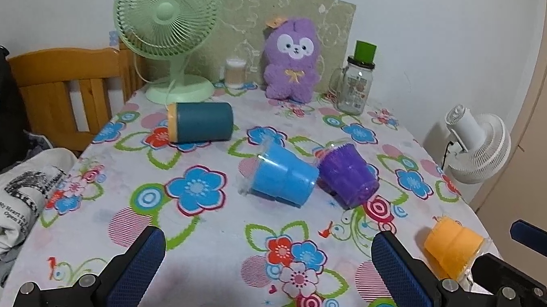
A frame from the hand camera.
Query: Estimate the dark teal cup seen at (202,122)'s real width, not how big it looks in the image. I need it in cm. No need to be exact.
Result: The dark teal cup seen at (202,122): about 7 centimetres.
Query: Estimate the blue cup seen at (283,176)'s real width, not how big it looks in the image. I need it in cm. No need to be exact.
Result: The blue cup seen at (283,176): about 7 centimetres.
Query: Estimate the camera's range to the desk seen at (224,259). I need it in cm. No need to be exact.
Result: I'd say 25 centimetres.
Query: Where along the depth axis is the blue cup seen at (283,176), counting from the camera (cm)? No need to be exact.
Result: I'd estimate 29 centimetres.
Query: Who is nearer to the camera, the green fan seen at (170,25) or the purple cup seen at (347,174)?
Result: That would be the purple cup.
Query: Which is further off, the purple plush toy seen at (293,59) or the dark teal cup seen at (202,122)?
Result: the purple plush toy
